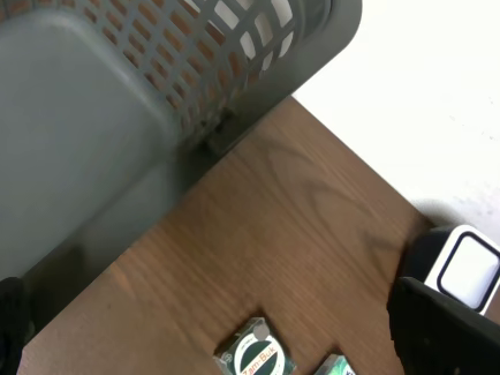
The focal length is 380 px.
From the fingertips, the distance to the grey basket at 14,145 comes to 326 mm.
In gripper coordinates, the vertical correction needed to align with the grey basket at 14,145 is 67 mm down.
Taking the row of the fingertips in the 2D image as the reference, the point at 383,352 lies below it.
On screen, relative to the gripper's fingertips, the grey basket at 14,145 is higher.
